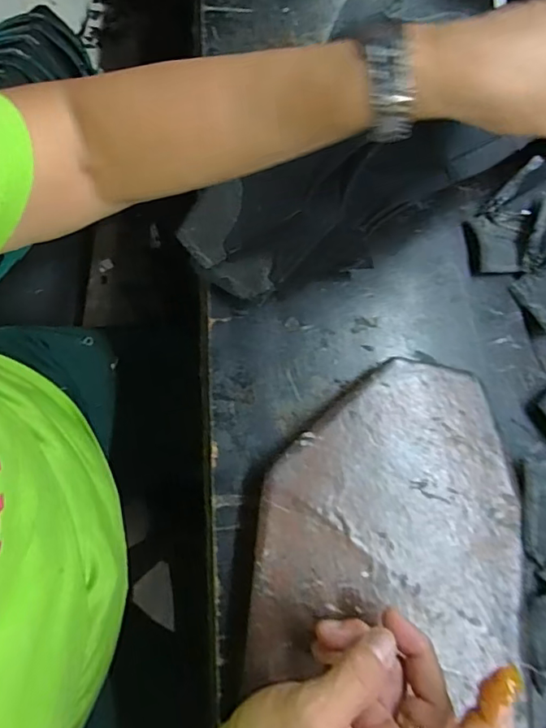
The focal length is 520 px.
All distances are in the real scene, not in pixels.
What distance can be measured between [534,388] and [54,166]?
0.385m

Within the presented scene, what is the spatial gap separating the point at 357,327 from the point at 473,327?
0.310ft

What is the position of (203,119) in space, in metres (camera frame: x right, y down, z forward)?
(-0.039, -0.138, 0.267)

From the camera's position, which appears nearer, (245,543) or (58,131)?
(58,131)

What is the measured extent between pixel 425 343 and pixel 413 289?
0.044m

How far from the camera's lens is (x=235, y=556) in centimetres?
37.4

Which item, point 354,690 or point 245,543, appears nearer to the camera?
point 354,690

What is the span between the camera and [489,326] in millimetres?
439

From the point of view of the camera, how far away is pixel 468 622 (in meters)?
0.377

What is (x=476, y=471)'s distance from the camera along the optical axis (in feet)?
1.294

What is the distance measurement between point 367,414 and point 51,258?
0.435 meters

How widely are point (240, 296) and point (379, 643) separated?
0.730ft

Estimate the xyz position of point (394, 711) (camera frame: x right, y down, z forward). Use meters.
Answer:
(0.059, 0.174, 0.322)

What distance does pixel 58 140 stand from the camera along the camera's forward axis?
0.265 metres

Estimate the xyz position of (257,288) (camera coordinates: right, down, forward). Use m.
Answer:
(-0.014, -0.060, 0.383)

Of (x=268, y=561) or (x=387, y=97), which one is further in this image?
(x=268, y=561)

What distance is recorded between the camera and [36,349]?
1.559ft

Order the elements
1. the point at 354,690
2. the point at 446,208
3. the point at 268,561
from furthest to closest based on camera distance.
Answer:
the point at 446,208 > the point at 268,561 > the point at 354,690

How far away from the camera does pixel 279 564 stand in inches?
14.14

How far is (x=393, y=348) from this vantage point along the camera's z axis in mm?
421

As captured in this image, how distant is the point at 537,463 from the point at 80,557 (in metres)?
0.319

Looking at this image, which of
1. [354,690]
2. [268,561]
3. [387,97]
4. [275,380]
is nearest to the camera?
[387,97]

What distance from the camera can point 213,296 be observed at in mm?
402
